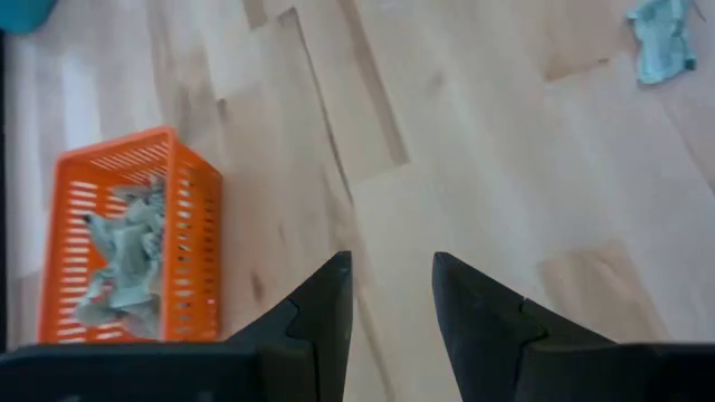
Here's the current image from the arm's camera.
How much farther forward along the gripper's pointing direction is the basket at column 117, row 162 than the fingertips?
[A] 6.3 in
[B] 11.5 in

A

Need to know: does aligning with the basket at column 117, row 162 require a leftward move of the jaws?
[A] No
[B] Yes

B

